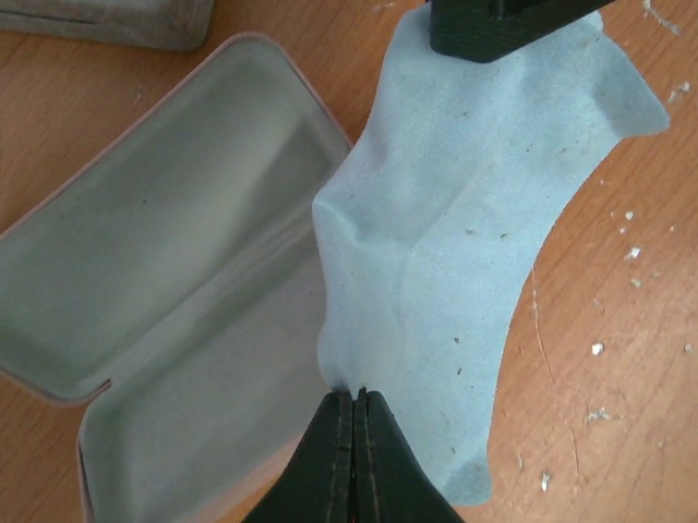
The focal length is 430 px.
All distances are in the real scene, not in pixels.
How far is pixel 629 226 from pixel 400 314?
0.391 feet

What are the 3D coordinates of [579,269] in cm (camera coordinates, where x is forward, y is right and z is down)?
(17.1, 9.4, 0.3)

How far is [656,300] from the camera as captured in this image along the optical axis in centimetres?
16.7

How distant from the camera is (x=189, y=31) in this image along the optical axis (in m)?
0.18

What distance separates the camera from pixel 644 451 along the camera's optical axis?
164 mm

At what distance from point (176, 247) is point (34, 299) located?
0.200 feet

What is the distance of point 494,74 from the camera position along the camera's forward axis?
95 mm

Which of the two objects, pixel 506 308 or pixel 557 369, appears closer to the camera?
pixel 506 308

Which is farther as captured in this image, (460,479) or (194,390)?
(194,390)

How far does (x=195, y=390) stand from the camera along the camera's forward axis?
0.561 ft

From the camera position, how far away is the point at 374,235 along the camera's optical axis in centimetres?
10.9

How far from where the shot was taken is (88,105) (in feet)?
0.66

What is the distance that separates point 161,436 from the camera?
16.8cm

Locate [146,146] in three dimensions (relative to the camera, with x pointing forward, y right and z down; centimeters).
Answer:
(16.1, -7.6, -4.4)

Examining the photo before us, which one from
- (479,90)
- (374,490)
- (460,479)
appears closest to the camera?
(374,490)

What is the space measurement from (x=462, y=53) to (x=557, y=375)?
0.13 meters

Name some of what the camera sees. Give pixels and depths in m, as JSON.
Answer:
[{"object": "open case", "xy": [163, 294], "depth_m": 0.180}, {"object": "blue cloth", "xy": [469, 239], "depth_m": 0.112}]

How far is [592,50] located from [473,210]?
0.04 meters
